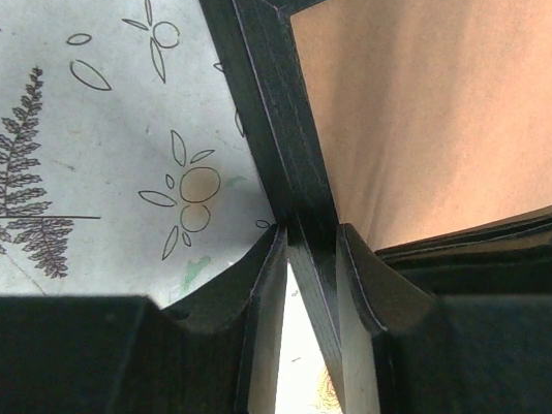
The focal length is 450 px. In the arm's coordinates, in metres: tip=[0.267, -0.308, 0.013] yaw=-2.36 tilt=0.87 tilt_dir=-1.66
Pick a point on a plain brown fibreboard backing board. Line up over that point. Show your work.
Plain brown fibreboard backing board: pixel (478, 60)
Where the gripper would land: (310, 226)
Offset right in the image ≈ 0.097 m
Offset up in the image ≈ 0.048 m
Image right, in the arm's axes = (cos(yaw), sin(yaw)) = (cos(-2.36), sin(-2.36)) = (-0.710, -0.704)
Image up, in the arm's axes = (-sin(yaw), cos(yaw)) = (0.704, -0.710)
Move = offset right × image right + offset up × image up = 0.097 × (-0.710, -0.704) + 0.048 × (0.704, -0.710) = (-0.035, -0.102) m
Target = tip + move = (0.267, -0.308) + (-0.035, -0.102) = (0.232, -0.410) m
Distance to move = √((-0.035)² + (-0.102)²) = 0.108 m
Lined up before the move (within 0.02 m)? 0.108 ≥ 0.02, so no
